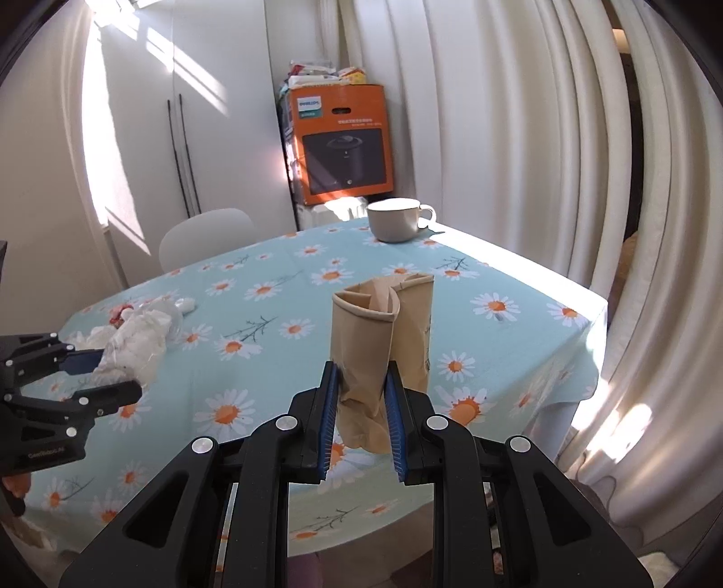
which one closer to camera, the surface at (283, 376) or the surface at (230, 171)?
The surface at (283, 376)
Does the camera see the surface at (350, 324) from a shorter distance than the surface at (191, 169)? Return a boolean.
True
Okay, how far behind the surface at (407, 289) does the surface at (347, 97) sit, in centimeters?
82.3 cm
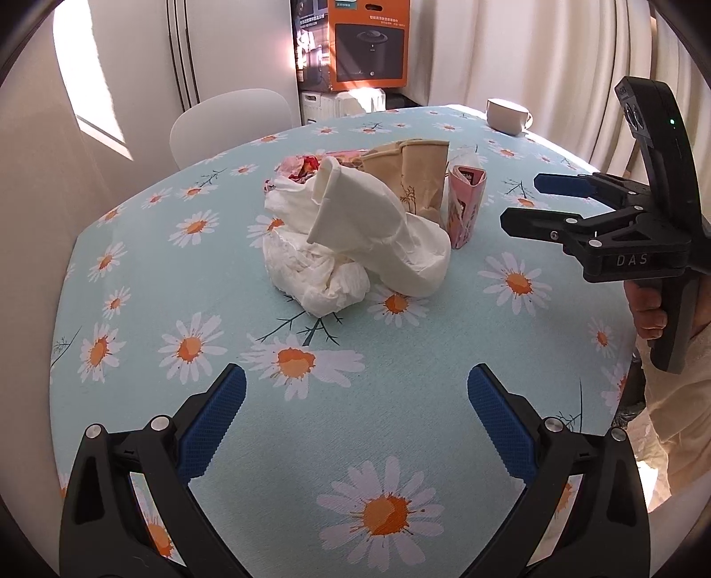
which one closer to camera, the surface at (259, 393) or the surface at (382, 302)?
The surface at (259, 393)
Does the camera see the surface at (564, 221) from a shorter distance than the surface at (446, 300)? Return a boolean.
True
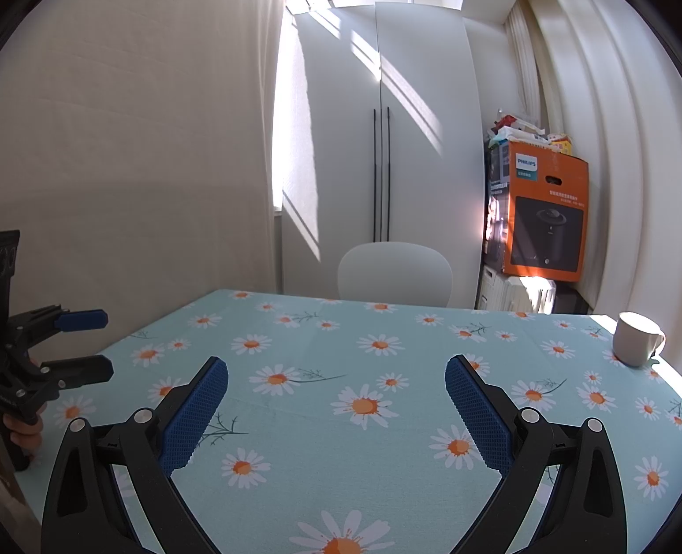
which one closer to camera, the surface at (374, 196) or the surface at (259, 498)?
The surface at (259, 498)
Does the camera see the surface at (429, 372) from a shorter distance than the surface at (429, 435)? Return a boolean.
False
